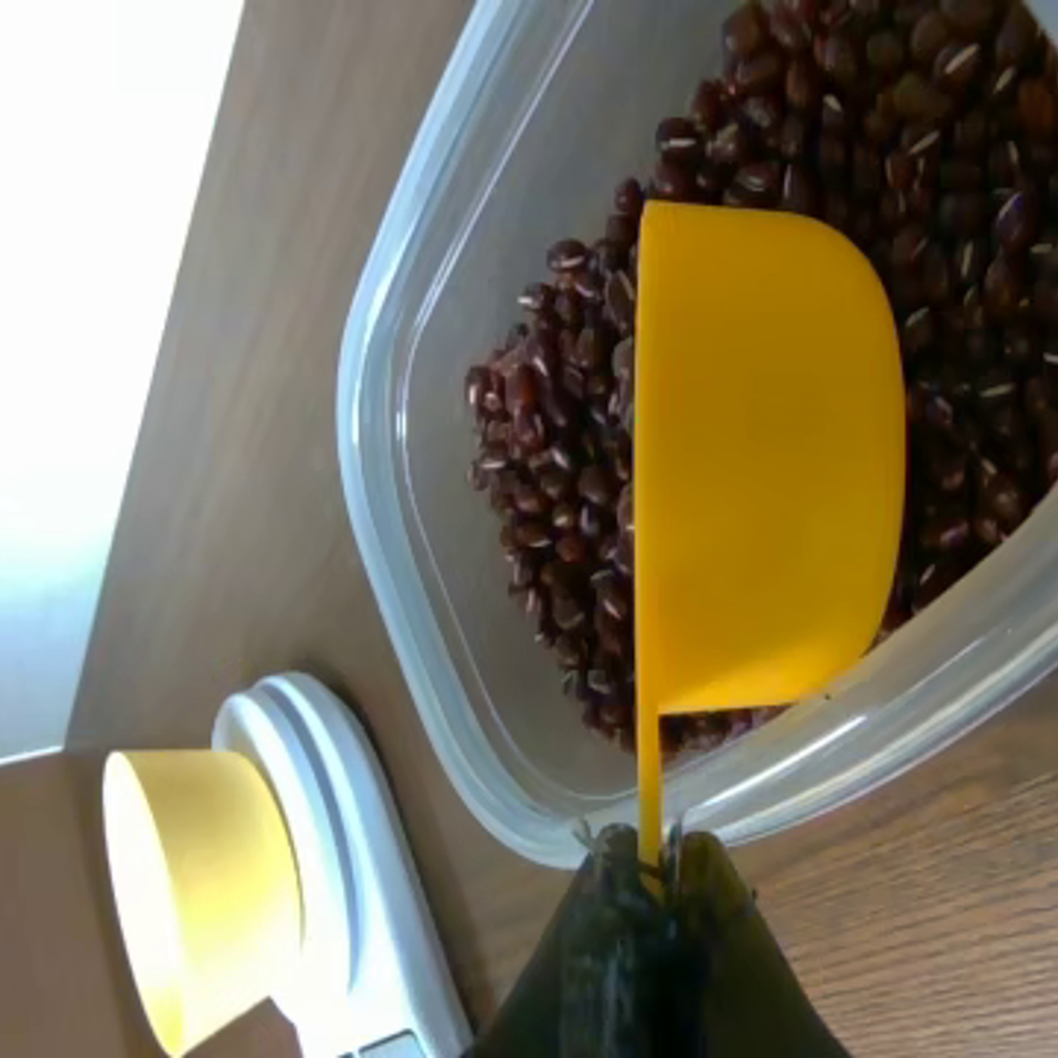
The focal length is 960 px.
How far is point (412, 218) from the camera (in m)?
0.17
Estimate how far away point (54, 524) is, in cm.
72.1
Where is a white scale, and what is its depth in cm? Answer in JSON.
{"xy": [365, 1000], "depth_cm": 37.0}
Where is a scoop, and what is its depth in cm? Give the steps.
Position in the image: (771, 377)
Edges: (636, 533), (897, 533)
Span in pixels = 897 - 636 = 261 px
Real span: about 2.8 cm
Distance from the camera = focal length * real span / span in pixels = 960 * 2.8 / 261 = 10.3 cm
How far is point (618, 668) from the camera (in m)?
0.17
